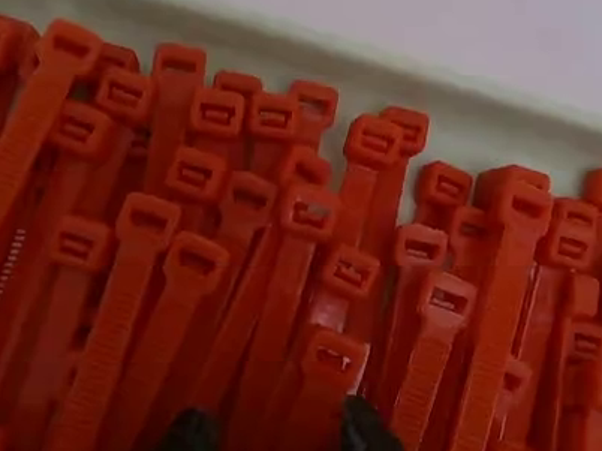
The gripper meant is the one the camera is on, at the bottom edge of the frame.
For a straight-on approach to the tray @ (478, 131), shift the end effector 4 cm to the right and 4 cm up.
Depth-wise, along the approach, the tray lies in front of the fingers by 4 cm.
